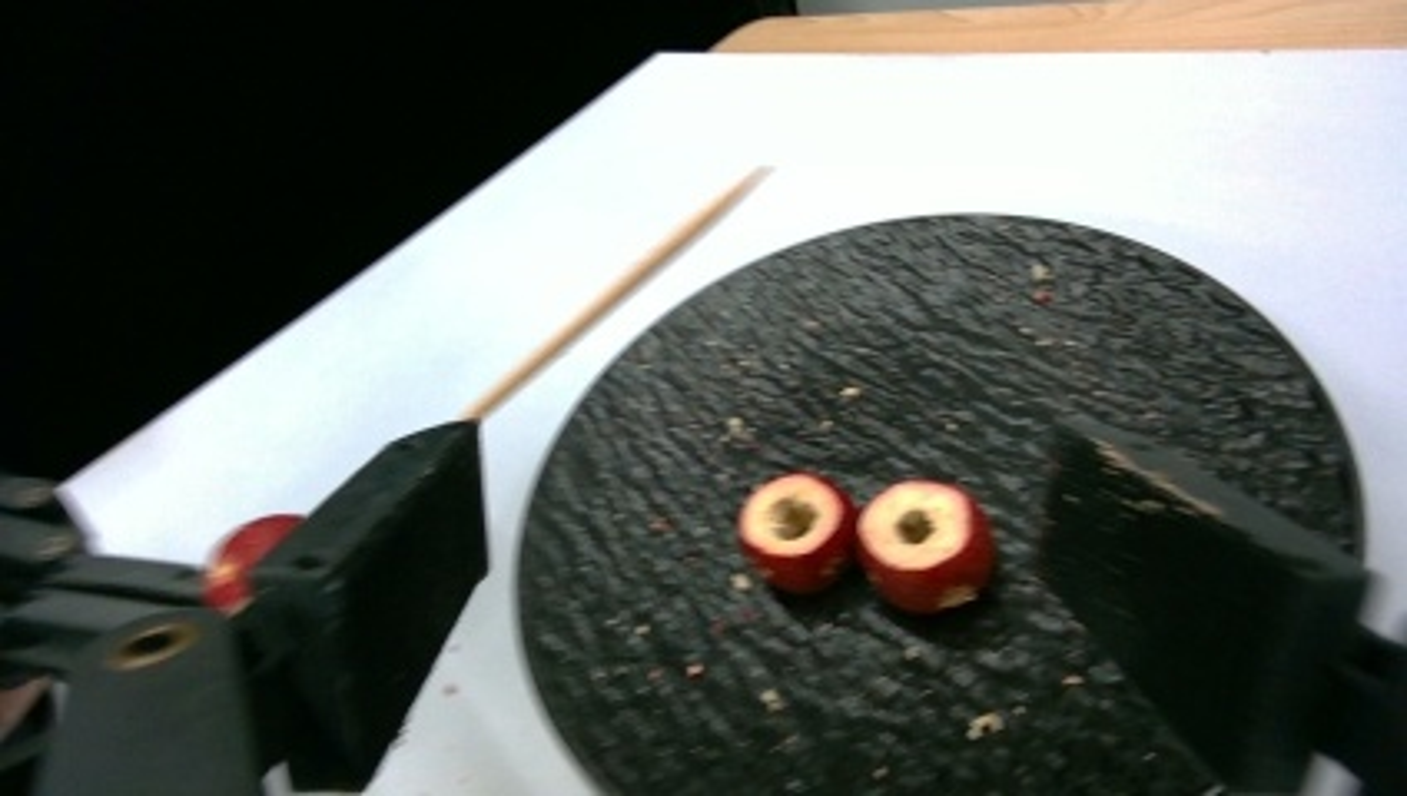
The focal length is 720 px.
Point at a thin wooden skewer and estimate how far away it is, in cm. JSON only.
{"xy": [705, 217], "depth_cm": 36.8}
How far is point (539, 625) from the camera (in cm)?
20.0
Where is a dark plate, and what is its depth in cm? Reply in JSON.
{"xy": [881, 359], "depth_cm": 23.1}
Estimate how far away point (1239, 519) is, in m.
0.067
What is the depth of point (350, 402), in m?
0.379
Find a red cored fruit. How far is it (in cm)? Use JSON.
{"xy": [924, 529], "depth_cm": 17.1}
